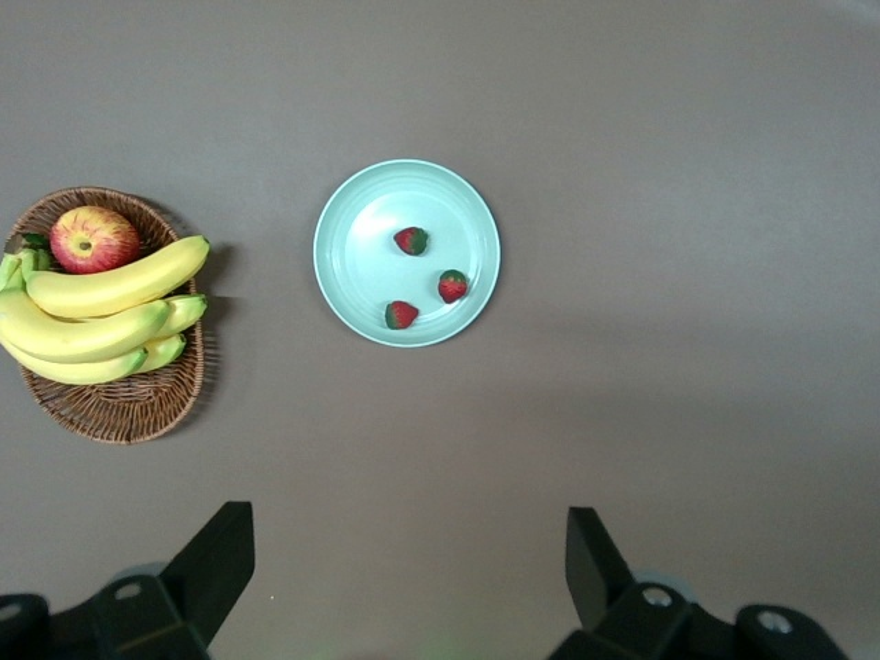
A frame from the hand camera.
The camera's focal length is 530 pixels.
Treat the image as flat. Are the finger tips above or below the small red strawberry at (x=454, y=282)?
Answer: Below.
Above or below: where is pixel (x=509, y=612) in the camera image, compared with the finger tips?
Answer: Below.
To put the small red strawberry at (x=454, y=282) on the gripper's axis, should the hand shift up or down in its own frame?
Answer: Up.
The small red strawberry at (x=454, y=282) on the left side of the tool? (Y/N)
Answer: N
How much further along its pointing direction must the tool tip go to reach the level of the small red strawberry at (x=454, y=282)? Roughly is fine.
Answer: Approximately 42 centimeters.
